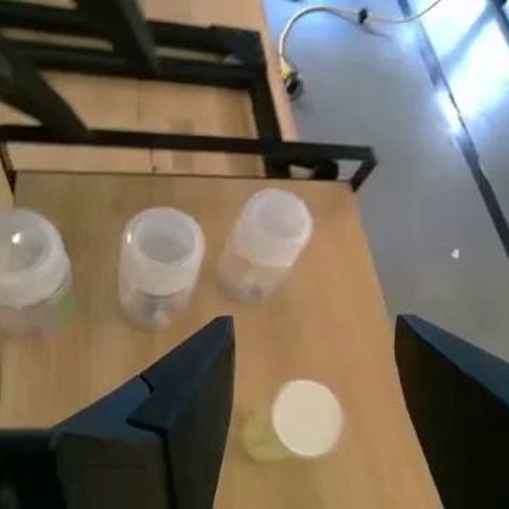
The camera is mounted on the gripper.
**Question:** In this wrist-cam shot, is the white cap at (161, 255) on the left or the right side of the fingers? Reply in plain English.
**Answer:** Relative to my fingers, the white cap at (161, 255) is on my left.

**Question:** What depth does the camera see the white cap at (161, 255) at? Give it in cm. Reply in plain English.
**Answer:** Along the camera's viewing axis, the white cap at (161, 255) is 18.6 cm out.

